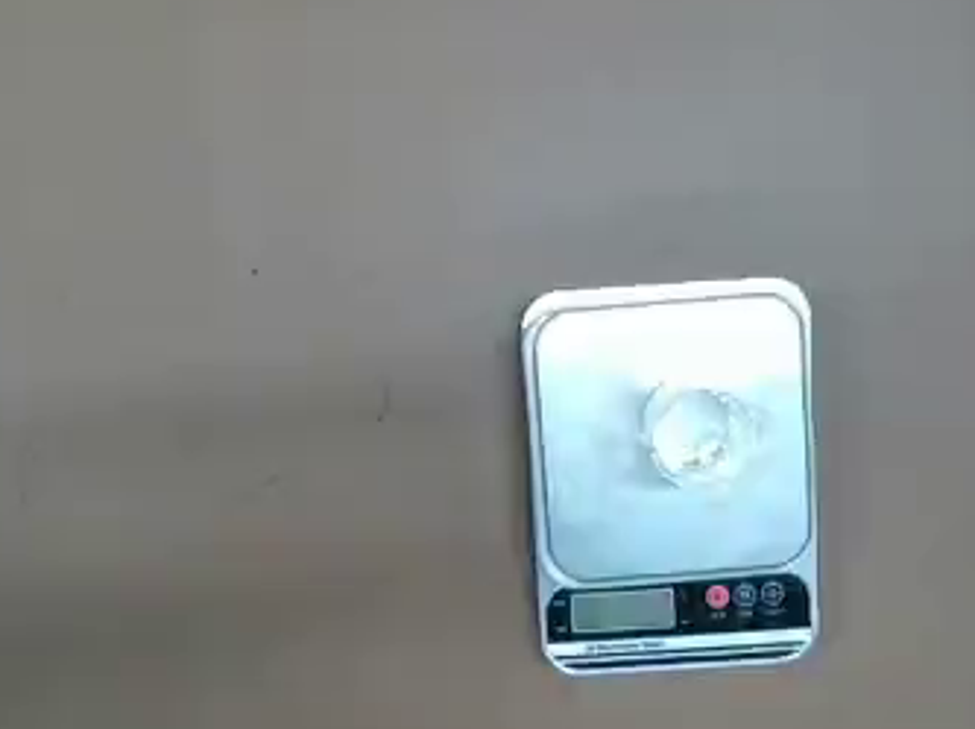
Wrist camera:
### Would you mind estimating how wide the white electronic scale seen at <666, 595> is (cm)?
I'd put it at 14.1 cm.

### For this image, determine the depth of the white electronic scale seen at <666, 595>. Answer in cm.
Depth: 59.0 cm.

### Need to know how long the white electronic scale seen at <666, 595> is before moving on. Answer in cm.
I'd put the white electronic scale seen at <666, 595> at 20.2 cm.

